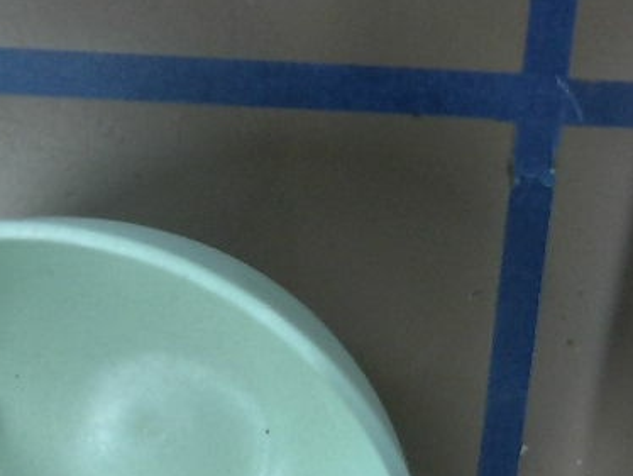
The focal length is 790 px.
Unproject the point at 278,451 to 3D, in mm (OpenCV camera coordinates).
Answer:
(-9, 50, 184)

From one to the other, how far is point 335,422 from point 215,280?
1.64 inches

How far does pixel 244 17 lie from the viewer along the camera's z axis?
0.169m

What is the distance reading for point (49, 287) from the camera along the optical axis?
17.3 cm

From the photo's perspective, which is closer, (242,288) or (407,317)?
(242,288)

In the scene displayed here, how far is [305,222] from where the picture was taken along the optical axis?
17.9 cm

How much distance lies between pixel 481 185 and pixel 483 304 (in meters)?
0.028

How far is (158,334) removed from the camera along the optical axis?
0.589 ft

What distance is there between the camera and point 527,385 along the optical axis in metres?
0.186

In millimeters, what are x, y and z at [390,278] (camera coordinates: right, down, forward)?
(17, 9, 181)

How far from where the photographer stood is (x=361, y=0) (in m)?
0.167

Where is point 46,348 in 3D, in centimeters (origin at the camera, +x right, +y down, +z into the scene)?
(-6.1, 2.5, 18.1)

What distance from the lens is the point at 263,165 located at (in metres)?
0.176

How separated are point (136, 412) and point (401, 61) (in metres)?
0.102

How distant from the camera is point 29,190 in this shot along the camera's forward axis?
0.183 meters

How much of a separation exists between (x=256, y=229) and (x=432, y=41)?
0.186 ft

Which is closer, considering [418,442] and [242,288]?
[242,288]

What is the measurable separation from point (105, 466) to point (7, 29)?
4.07 inches

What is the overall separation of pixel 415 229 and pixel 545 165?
0.105ft

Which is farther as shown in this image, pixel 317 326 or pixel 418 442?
pixel 418 442

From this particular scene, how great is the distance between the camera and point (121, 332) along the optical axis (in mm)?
180
